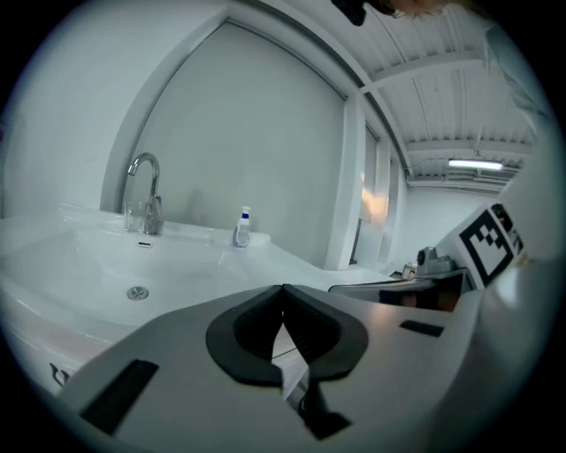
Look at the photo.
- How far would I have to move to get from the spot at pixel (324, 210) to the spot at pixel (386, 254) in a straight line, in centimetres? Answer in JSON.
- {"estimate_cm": 211.9}
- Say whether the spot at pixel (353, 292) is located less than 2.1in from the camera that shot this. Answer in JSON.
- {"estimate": false}
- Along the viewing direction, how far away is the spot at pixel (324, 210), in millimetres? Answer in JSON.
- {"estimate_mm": 1133}
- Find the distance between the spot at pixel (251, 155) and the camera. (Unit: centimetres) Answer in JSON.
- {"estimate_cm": 72.9}
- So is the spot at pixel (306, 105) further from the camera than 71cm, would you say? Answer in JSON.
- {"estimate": true}
